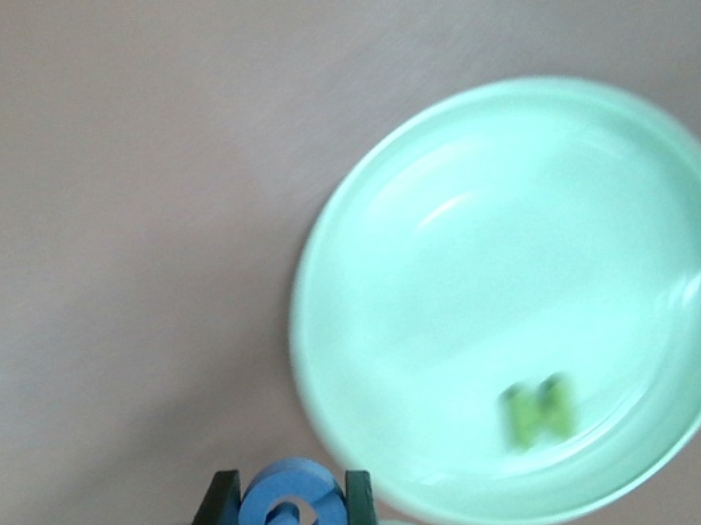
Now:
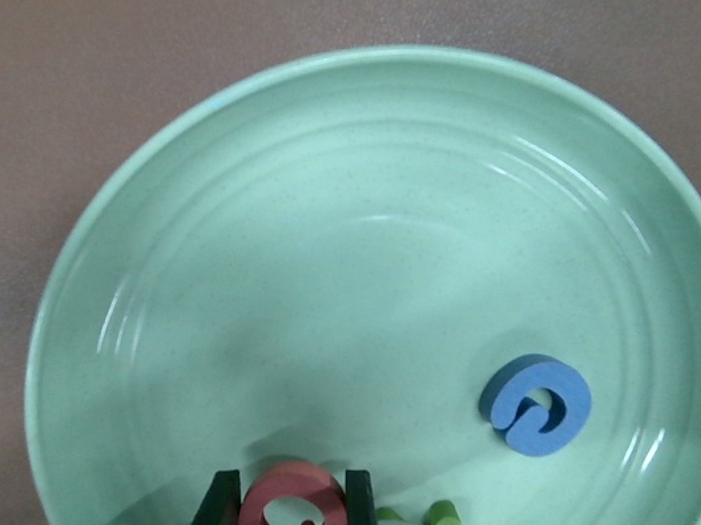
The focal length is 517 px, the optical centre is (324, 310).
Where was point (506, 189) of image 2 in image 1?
[564, 159]
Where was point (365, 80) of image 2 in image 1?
[476, 107]
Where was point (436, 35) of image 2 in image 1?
[506, 71]
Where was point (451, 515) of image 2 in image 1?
[560, 382]
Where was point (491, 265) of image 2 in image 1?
[562, 209]
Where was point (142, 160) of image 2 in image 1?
[357, 172]
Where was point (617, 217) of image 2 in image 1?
[639, 164]
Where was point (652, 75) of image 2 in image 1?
[646, 72]
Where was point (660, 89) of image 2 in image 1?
[653, 80]
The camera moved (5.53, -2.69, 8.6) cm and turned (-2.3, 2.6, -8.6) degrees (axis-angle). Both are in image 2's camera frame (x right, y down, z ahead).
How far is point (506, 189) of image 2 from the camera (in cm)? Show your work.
Same point in image 1: (564, 159)
Lens distortion: small
Corrected for the turn = (564, 159) rotated by (2.3, -2.6, 8.6) degrees = (560, 175)
Disparity in x = 560 − 506 = 54 px
Pixels from centre = 560 − 324 = 236 px
Depth = (focal length × move right − pixels from centre × move ahead) / disparity = (517 × 5.53 − 236 × 8.6) / 54 = (2859.01 − 2029.6) / 54 = 829.41 / 54 = 15.4 cm
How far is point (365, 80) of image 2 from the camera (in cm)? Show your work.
Same point in image 1: (476, 107)
Lens distortion: small
Corrected for the turn = (476, 107) rotated by (2.3, -2.6, 8.6) degrees = (483, 109)
Disparity in x = 483 − 365 = 118 px
Pixels from centre = 483 − 324 = 159 px
Depth = (focal length × move right − pixels from centre × move ahead) / disparity = (517 × 5.53 − 159 × 8.6) / 118 = (2859.01 − 1367.4) / 118 = 1491.61 / 118 = 12.6 cm
